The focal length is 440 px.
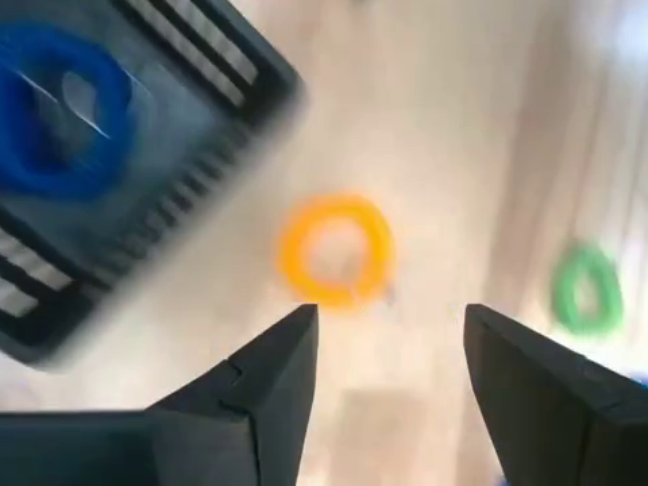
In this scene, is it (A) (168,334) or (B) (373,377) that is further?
(B) (373,377)

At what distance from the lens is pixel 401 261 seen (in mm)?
206

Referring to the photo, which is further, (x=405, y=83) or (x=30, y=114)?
(x=405, y=83)

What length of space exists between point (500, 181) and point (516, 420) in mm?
162

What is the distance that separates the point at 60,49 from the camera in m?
0.157

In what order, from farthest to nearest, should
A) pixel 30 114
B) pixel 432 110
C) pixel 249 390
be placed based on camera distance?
pixel 432 110 > pixel 30 114 > pixel 249 390

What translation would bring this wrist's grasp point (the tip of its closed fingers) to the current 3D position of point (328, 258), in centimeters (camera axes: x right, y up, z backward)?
(-1.6, 1.2, -8.9)

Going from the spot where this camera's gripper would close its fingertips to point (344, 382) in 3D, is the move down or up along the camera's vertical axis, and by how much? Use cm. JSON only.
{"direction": "down", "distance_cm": 4.6}

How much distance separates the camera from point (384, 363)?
208 millimetres

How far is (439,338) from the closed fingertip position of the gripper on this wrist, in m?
0.116

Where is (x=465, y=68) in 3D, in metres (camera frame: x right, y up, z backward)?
(0.068, 0.084, -0.206)

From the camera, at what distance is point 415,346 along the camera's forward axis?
21.1cm

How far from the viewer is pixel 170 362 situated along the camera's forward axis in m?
0.184

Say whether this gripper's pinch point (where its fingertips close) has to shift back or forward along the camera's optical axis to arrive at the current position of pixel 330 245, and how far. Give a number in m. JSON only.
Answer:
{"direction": "forward", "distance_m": 0.088}

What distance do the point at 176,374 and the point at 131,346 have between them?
0.021 m

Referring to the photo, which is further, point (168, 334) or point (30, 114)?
point (168, 334)

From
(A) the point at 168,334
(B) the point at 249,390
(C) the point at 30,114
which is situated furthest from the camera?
(A) the point at 168,334

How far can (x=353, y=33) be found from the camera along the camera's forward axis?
0.627 feet

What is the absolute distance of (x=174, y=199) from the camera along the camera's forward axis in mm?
177

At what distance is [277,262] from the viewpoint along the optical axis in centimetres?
19.1

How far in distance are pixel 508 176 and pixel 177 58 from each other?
0.527ft

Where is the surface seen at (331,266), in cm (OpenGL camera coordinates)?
(0.4, -1.1, -19.7)

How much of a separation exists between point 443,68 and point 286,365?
0.581 ft

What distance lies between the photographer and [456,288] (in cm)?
21.5

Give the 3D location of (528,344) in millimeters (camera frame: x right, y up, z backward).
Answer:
(38, -19, -79)

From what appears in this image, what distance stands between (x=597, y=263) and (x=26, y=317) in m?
0.260

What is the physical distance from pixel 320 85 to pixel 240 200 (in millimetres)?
60
